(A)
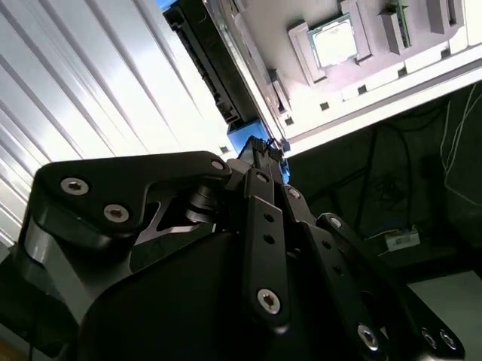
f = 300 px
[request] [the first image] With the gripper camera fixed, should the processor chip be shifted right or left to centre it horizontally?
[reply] left
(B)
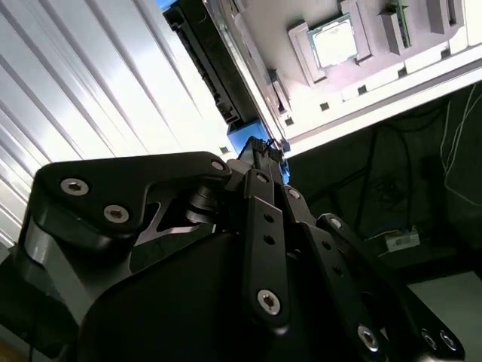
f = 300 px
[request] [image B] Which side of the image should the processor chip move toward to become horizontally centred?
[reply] left
